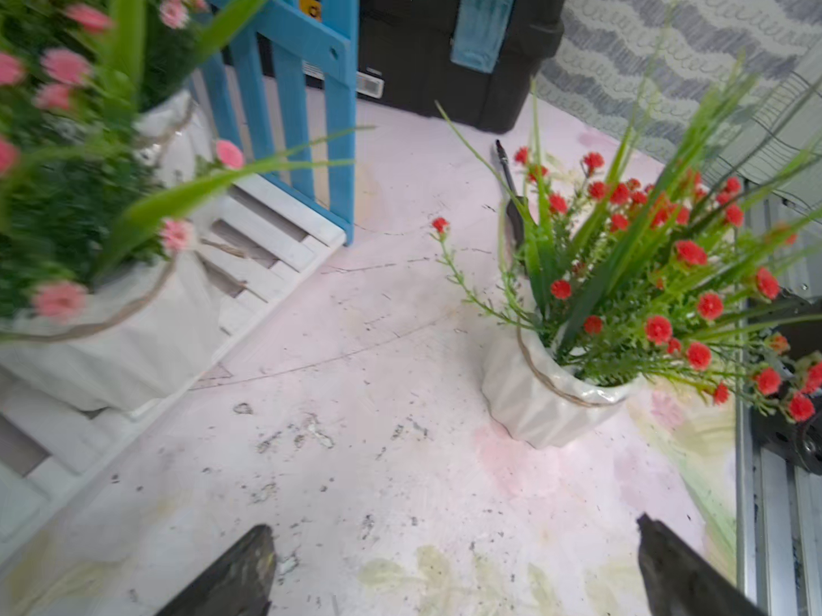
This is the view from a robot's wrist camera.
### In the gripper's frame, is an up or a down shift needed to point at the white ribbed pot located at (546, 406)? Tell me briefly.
It's down.

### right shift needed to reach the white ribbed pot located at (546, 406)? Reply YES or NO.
YES

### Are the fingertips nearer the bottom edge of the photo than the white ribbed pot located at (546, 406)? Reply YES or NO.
YES.

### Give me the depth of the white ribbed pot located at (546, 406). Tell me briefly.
I'd say 224 mm.

